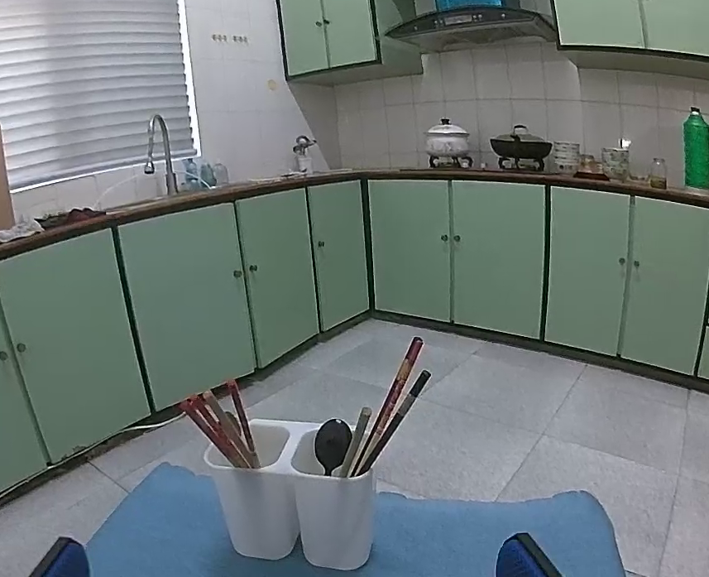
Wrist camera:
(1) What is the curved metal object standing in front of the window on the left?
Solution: A kitchen faucet
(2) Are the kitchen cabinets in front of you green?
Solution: Yes, light green
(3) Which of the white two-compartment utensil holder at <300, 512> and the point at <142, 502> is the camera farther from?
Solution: The point at <142, 502>
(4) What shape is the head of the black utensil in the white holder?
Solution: It is a rounded oval.
